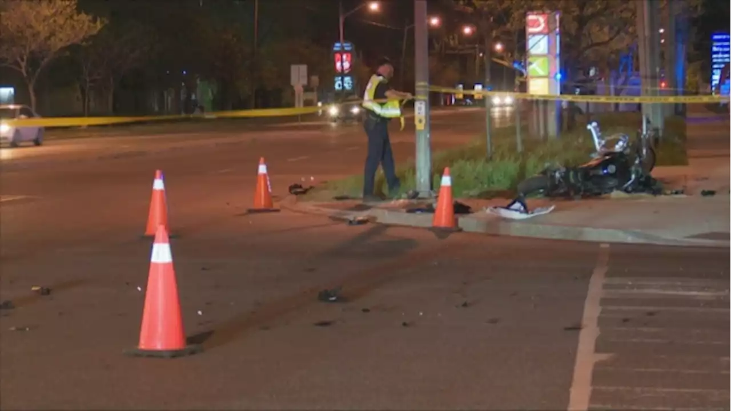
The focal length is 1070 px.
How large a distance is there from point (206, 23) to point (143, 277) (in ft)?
192

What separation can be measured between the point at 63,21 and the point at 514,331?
44050 mm

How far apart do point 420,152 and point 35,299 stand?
7920mm

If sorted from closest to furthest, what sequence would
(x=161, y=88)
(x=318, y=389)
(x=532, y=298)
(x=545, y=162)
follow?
(x=318, y=389)
(x=532, y=298)
(x=545, y=162)
(x=161, y=88)

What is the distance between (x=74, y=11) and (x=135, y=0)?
51.9 ft

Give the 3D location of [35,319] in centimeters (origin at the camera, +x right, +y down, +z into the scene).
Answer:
(-265, 92, 863)

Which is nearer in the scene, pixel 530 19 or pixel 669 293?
pixel 669 293

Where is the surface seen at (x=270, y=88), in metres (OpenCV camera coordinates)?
(-6.56, -8.10, 74.12)

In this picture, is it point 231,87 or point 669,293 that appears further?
point 231,87

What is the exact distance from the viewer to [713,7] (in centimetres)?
6091

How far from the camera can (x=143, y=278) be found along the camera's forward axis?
34.6ft

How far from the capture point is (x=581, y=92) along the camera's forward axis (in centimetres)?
4466

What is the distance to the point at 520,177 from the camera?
724 inches

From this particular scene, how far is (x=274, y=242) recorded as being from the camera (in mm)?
13117

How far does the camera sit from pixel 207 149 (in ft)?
110

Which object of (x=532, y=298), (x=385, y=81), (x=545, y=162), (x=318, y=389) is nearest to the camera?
(x=318, y=389)

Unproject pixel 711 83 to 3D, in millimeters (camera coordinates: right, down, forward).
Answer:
(23930, -8477, 74312)

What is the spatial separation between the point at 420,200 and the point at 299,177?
727cm

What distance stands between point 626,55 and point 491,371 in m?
38.3

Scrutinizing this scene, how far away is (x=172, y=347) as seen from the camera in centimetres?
730

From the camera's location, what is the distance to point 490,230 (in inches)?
543

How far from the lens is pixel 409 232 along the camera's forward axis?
13953mm
